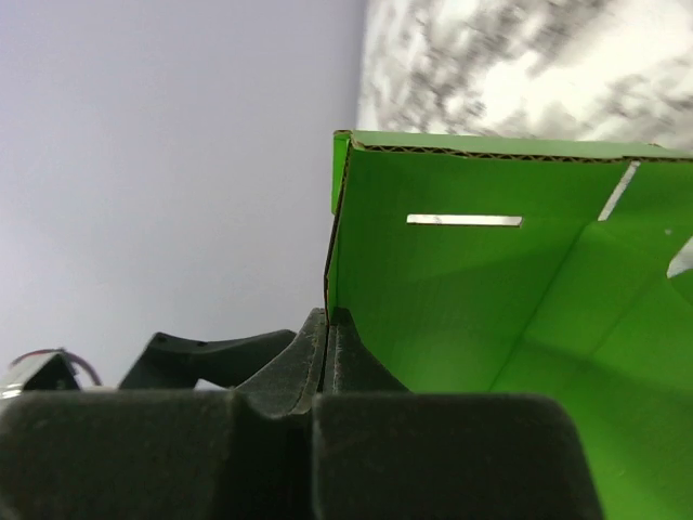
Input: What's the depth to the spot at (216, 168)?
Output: 68.4 centimeters
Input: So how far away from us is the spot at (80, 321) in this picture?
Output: 66.4 centimeters
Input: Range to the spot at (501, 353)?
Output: 16.8 centimeters
